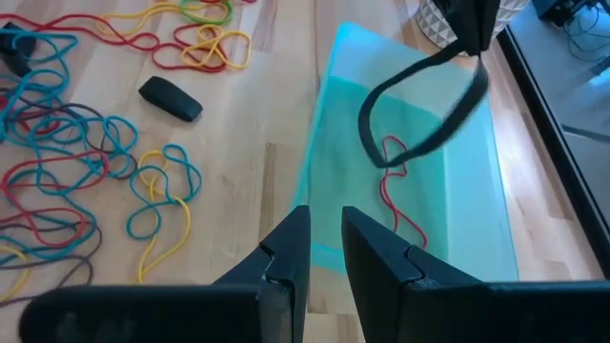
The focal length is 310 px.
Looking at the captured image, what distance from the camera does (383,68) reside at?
1.213 ft

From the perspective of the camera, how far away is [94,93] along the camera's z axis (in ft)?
0.923

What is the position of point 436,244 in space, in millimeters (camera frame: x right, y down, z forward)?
(132, 75, 308)

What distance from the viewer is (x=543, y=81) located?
2307mm

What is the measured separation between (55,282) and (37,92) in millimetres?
166

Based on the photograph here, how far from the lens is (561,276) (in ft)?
1.099

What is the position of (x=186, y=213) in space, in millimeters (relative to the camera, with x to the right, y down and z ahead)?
(-96, 36, 254)

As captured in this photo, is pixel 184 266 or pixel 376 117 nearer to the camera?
pixel 184 266

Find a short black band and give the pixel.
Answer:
(172, 98)

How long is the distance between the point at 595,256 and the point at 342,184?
0.323 metres

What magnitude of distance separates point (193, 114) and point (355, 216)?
0.235m

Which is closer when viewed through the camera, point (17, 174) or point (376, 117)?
point (17, 174)

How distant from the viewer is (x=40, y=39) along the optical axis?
11.43 inches

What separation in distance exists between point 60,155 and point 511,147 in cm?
51.0

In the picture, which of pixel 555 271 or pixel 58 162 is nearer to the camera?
pixel 58 162

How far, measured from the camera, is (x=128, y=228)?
0.236 meters

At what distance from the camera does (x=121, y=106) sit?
28.3cm

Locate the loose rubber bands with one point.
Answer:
[87,162]

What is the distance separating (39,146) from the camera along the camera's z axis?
24.4 cm
